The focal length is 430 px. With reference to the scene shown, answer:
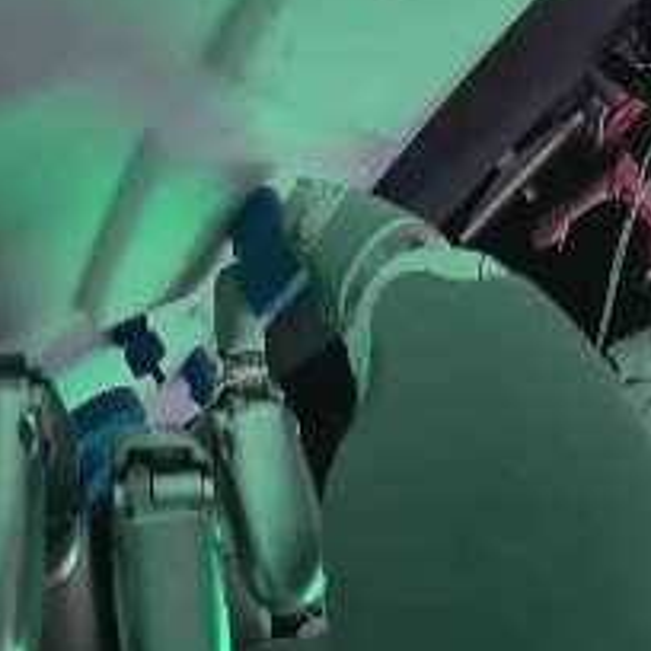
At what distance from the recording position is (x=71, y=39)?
0.192ft

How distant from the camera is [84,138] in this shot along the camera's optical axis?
7.4 centimetres

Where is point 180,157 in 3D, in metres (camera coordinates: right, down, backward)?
(-0.034, -0.032, -0.095)

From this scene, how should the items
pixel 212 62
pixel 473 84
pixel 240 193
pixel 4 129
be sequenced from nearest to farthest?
pixel 4 129
pixel 212 62
pixel 240 193
pixel 473 84

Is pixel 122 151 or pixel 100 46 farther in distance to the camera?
pixel 122 151

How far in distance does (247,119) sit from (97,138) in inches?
1.57

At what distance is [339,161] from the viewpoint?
163 millimetres

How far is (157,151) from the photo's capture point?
3.49 inches

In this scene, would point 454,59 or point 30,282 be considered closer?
point 30,282

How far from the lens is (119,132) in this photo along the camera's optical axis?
0.081 metres

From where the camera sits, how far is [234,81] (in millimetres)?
91

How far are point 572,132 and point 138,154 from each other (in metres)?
1.551

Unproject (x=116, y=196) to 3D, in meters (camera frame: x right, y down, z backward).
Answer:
(-0.048, -0.025, -0.093)

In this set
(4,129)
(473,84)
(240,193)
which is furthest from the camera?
(473,84)

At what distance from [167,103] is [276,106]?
0.109 feet

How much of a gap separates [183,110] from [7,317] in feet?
0.188

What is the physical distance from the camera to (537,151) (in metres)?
1.374

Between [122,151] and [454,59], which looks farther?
[454,59]

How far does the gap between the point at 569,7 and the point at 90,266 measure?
313 millimetres

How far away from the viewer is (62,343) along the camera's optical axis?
0.114 meters

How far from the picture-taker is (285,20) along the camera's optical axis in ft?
0.266

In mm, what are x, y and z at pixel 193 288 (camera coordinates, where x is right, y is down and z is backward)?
(-46, -11, -146)

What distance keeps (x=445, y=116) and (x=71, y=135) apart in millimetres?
216
